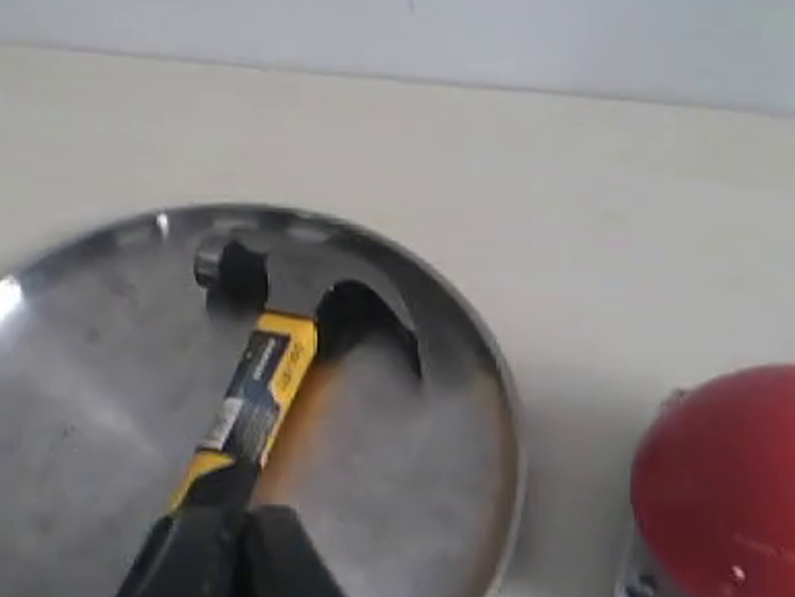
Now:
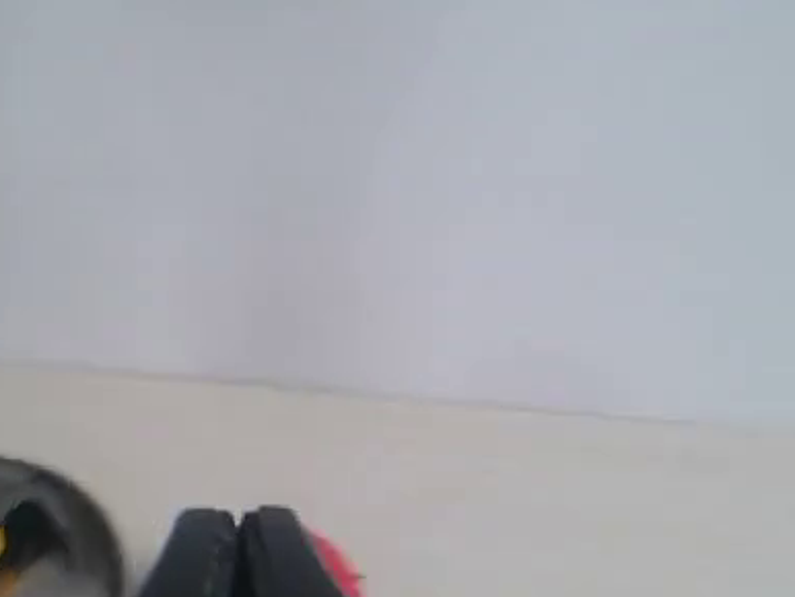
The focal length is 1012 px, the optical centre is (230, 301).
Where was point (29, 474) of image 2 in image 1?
[334, 235]
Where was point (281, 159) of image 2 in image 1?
out of view
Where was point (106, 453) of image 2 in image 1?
[438, 199]
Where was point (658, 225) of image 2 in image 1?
out of view
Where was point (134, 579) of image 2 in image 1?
[516, 399]
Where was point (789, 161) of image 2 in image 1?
out of view
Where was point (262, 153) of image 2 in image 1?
out of view
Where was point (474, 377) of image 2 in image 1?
out of view
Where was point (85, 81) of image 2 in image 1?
out of view
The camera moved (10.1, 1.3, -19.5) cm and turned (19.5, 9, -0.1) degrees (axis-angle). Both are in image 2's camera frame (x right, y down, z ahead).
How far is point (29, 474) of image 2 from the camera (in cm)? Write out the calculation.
In image 1: (334, 235)
Lens distortion: small
With the camera's turn undone = (334, 235) rotated by (-19.5, -9, 0.1) degrees = (174, 587)
Shift in x = 174 - 29 = 145 px
Pixels from centre = 174 - 230 = -56 px
Depth = (focal length * move right - pixels from centre * move ahead) / shift = (1012 * 10.1 - (-56) * (-19.5)) / 145 = (10221.2 - 1092) / 145 = 9129.2 / 145 = 63.0 cm
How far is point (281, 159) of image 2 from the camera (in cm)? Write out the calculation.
In image 1: out of view, so can't triangulate
Depth by eye: about 57.9 cm
